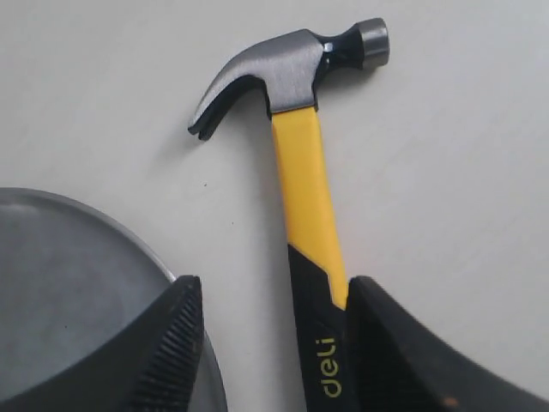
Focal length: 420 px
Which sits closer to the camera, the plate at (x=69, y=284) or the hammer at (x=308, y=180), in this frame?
the hammer

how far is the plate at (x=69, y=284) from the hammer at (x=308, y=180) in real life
15.4 centimeters

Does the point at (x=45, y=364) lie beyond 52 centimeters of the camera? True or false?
false

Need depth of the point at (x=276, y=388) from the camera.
22.9 centimeters

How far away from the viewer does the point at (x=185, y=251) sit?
24.3 centimeters

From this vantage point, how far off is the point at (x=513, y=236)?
21.3 centimeters

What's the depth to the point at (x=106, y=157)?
25.5 centimeters

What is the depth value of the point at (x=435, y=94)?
22.5 centimeters

